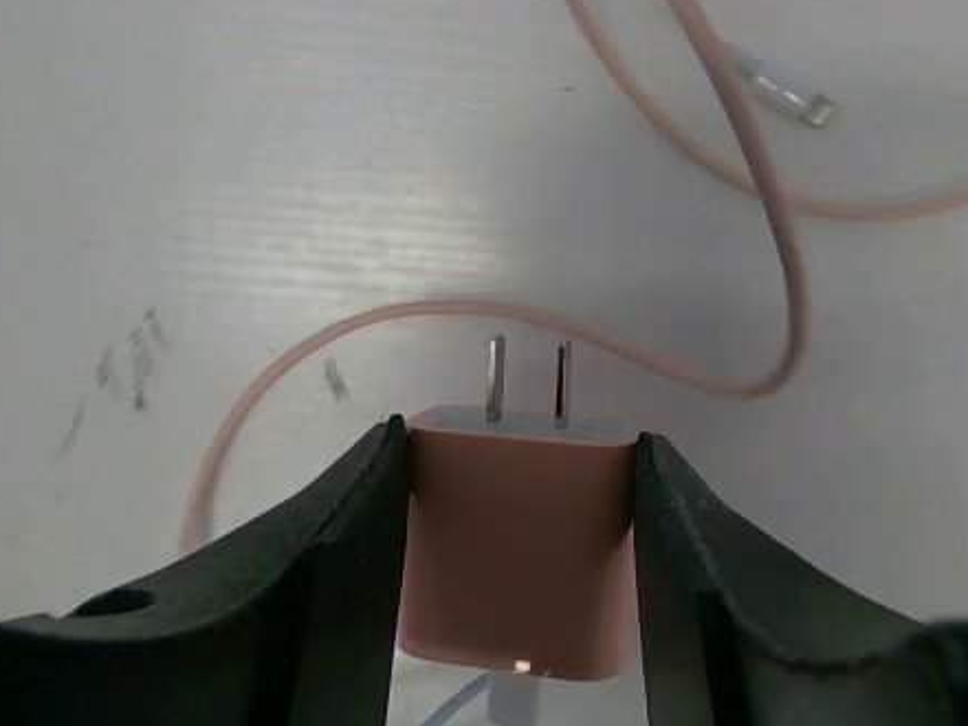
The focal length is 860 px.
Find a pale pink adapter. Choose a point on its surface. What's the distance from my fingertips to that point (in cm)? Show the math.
Where the fingertips would meet: pixel (527, 449), depth ≈ 14.9 cm
Pale pink adapter: pixel (518, 559), depth ≈ 13.7 cm
Forward = object depth − fingertip depth = 13.7 − 14.9 = -1.2 cm
Right of the fingertips ≈ -0.1 cm
Down from the fingertips ≈ 1.6 cm
Straight-line distance = √(forward² + right² + down²) = √((-1.2)² + (-0.1)² + 1.6²) = 2.0 cm
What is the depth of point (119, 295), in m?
0.204
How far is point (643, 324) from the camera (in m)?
0.210
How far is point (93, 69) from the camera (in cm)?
19.7
